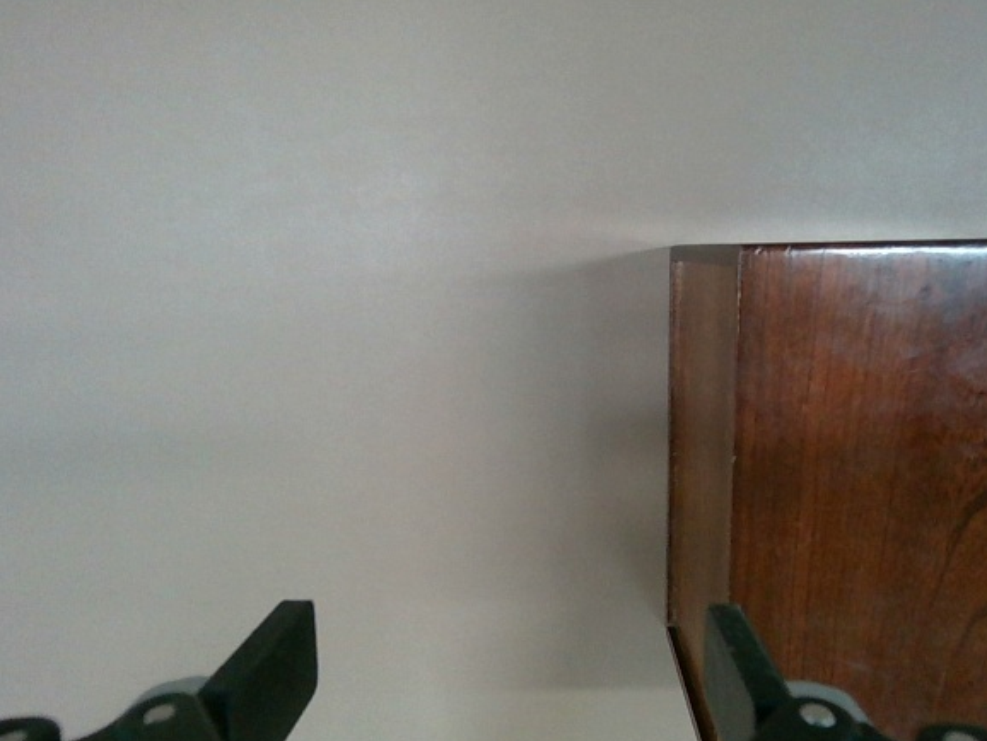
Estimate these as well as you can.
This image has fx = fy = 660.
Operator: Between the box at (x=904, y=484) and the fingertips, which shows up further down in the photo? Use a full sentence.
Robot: The fingertips are further down in the photo.
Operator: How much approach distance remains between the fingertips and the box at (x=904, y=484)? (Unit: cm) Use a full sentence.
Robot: The box at (x=904, y=484) lies ahead of the gripper tips, along the gripper axis, by 19.6 centimeters.
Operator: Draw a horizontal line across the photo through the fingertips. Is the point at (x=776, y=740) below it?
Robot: Yes.
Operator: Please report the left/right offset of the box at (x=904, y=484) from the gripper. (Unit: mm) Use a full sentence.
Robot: Centering the tool tip on the box at (x=904, y=484) calls for a sideways translation of 203 millimeters right.
